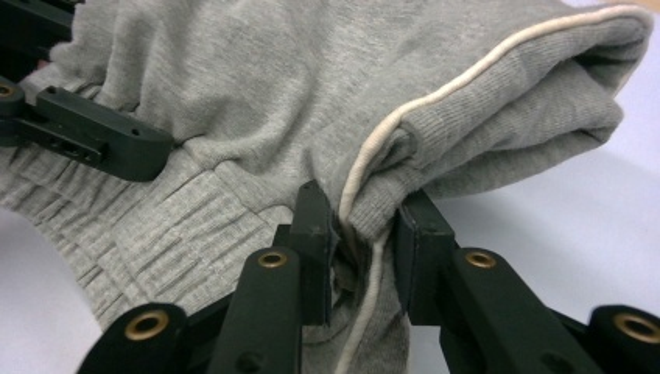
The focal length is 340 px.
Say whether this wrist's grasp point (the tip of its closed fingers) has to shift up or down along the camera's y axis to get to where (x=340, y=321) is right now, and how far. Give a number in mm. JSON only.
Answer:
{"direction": "down", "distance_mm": 27}

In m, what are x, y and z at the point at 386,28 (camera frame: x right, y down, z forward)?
(0.017, -0.048, 0.102)

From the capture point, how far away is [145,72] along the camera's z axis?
107 millimetres

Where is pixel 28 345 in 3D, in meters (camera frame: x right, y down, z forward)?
(-0.144, 0.076, 0.161)

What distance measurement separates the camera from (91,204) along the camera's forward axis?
0.389ft

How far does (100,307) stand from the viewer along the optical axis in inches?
4.42

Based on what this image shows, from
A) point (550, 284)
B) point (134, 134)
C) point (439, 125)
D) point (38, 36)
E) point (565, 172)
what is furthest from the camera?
point (565, 172)

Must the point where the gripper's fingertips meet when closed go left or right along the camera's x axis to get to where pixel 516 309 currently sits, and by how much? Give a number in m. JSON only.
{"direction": "right", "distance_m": 0.021}

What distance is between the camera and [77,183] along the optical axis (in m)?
0.117

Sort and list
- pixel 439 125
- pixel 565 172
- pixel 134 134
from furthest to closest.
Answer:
pixel 565 172
pixel 134 134
pixel 439 125

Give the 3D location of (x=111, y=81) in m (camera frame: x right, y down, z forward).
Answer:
(-0.069, -0.033, 0.106)

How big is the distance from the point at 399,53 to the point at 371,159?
39 mm

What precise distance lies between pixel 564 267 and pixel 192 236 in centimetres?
15.5

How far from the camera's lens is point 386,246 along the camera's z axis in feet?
0.265

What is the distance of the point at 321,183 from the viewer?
91mm

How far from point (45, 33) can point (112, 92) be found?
0.148 feet

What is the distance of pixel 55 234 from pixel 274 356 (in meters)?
0.121

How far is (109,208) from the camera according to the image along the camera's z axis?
118 millimetres

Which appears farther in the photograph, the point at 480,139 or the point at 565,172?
the point at 565,172

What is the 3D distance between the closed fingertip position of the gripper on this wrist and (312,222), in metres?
0.041

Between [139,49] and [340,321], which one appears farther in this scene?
[139,49]

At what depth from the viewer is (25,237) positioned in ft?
0.638

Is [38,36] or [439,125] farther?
[38,36]

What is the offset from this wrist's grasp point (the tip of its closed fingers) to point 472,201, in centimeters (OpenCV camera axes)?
(6.4, 0.1, 6.0)

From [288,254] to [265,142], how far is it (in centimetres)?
5.0

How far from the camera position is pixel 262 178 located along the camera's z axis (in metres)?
0.109

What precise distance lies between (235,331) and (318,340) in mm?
37
